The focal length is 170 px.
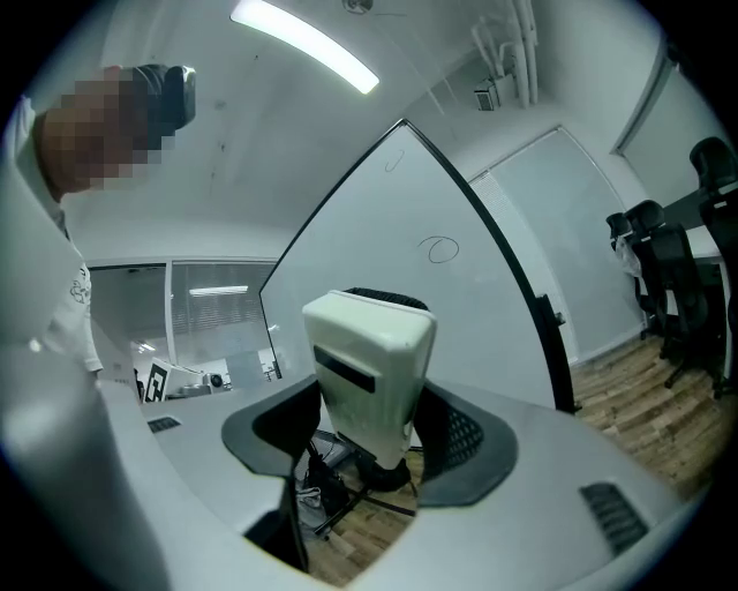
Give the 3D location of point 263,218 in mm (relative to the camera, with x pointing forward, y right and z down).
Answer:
(2092, -1475, -1030)

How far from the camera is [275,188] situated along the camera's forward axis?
2214mm

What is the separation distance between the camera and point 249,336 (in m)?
1.540

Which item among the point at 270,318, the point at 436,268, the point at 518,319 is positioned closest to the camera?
the point at 518,319

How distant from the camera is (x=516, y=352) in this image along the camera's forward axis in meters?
0.285

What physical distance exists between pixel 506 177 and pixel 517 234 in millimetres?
684

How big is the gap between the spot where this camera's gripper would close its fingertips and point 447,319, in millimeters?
323

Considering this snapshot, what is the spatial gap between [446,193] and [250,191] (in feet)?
9.212

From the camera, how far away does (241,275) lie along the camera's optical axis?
1.652 meters

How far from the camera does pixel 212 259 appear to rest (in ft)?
4.696

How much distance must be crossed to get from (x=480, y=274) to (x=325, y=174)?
2.917 metres

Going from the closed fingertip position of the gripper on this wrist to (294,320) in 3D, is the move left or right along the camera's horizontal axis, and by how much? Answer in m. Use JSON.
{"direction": "left", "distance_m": 0.354}

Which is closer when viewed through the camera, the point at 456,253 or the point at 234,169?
the point at 456,253

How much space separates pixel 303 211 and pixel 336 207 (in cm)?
253.0

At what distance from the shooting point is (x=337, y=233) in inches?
22.51

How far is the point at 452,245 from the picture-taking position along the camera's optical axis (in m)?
0.355

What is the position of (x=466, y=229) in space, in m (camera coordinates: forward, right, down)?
(0.333, 0.205, -0.136)

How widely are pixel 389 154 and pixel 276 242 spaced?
2196 mm

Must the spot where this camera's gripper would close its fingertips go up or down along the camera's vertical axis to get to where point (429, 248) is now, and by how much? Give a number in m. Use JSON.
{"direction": "up", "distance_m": 0.156}

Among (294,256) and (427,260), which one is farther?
(294,256)

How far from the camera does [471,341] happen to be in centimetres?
34.3

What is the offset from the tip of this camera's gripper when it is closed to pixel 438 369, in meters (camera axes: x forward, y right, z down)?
(0.284, 0.175, 0.135)

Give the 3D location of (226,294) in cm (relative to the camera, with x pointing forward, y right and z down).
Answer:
(148.3, -145.9, 1.9)

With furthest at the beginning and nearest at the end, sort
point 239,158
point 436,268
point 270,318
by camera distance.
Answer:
1. point 239,158
2. point 270,318
3. point 436,268

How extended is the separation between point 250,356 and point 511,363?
6.244ft

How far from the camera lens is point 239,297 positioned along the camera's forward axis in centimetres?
157.8
